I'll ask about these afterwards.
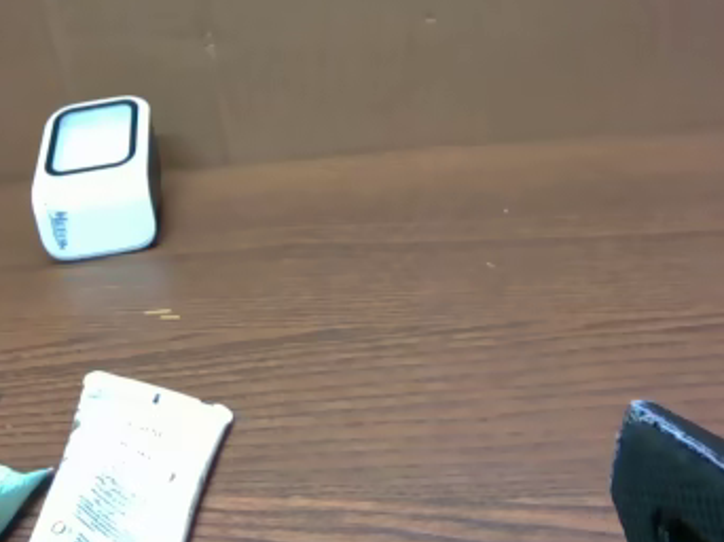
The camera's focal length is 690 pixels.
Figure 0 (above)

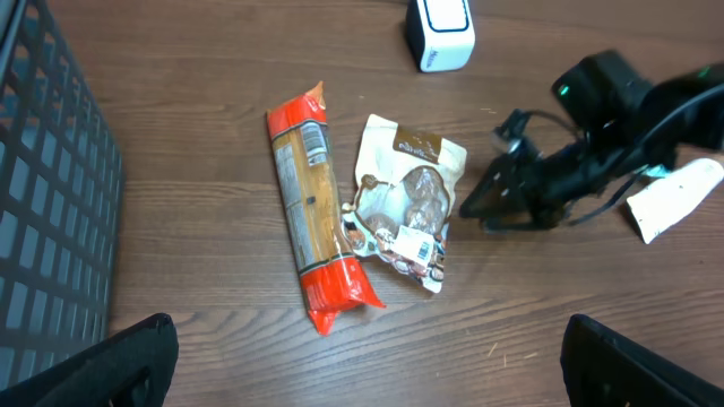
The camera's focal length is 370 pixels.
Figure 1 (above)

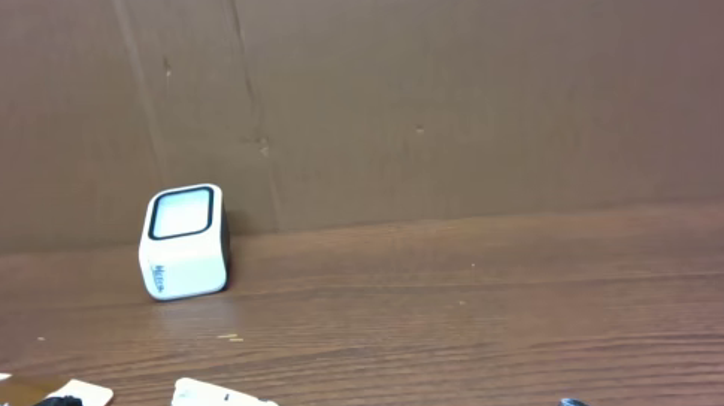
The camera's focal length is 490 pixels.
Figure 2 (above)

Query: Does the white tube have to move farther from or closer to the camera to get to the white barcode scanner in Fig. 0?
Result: Farther.
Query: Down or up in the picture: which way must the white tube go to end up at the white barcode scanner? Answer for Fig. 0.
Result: Up.
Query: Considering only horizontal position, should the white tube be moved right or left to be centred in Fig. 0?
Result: Right.
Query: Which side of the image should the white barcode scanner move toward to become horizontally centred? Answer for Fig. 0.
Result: Right.
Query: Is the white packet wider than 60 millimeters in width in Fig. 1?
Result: Yes.
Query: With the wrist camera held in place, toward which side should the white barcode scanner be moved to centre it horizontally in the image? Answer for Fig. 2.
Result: Right.
